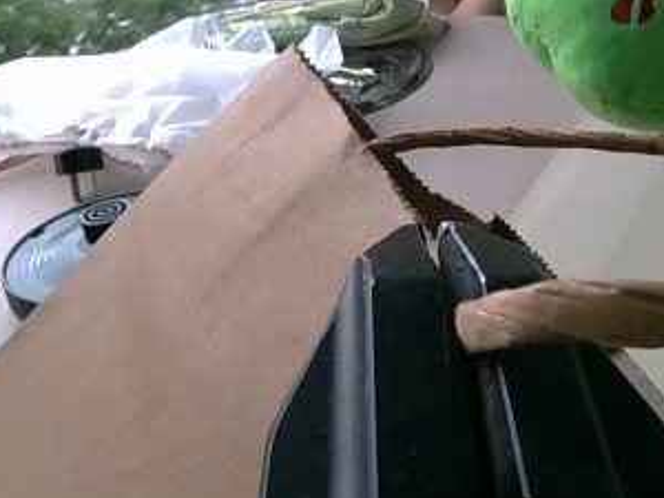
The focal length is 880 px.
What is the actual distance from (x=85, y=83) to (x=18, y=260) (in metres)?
0.194

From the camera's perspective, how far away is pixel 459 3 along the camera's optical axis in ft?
2.912

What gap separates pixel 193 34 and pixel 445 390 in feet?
2.302

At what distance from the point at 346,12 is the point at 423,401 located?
70.5 centimetres

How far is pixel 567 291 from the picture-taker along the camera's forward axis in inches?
2.68

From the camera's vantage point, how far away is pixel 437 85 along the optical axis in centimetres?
67.3

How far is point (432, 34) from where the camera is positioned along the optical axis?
775mm

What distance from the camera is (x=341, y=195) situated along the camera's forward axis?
0.464ft

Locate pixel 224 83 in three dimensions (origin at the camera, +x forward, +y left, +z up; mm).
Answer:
(609, 74, 116)

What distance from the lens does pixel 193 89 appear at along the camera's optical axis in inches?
23.91

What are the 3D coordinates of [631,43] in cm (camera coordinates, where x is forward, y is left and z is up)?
(24.0, -8.4, 5.8)

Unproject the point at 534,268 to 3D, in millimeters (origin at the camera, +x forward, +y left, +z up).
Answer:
(76, -18, -2)

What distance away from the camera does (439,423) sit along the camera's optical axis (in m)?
0.063

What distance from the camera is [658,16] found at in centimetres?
23.4

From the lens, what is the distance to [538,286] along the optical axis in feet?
0.226
